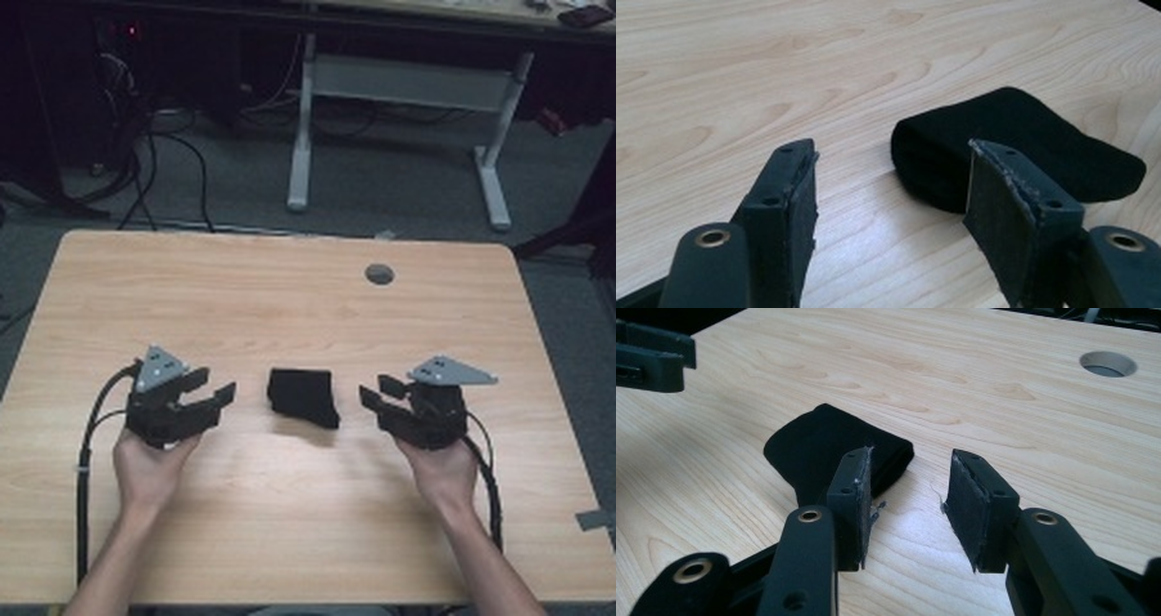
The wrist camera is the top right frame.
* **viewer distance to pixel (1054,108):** 300 mm
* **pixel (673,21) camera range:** 275 mm
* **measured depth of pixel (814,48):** 288 mm
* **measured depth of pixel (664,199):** 180 mm
